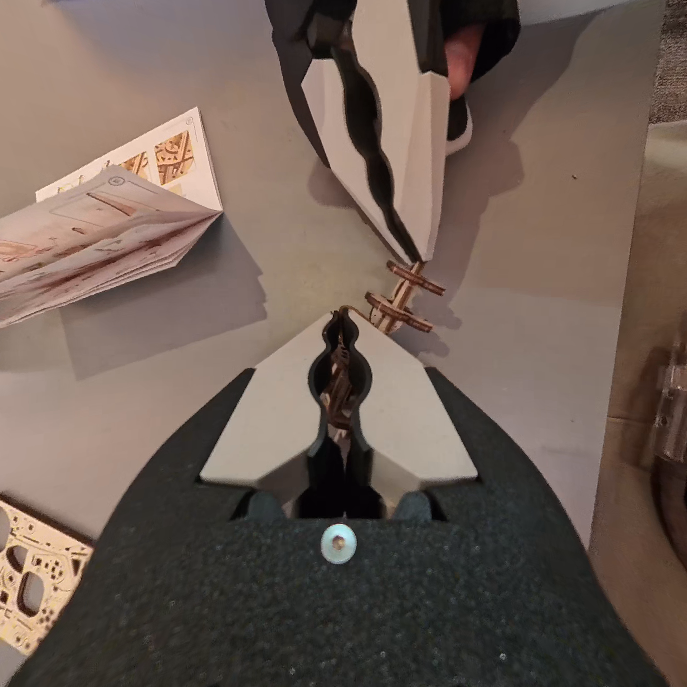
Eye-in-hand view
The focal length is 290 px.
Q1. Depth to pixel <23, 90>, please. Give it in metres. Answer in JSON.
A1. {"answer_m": 0.269}

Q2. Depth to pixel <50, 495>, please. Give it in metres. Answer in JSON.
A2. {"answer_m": 0.220}

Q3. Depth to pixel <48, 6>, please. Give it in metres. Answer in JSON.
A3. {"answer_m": 0.272}

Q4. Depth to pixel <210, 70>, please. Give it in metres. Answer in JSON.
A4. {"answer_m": 0.223}

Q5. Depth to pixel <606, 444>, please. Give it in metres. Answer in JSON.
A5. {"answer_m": 0.183}

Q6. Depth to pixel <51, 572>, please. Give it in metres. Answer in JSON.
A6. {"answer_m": 0.207}

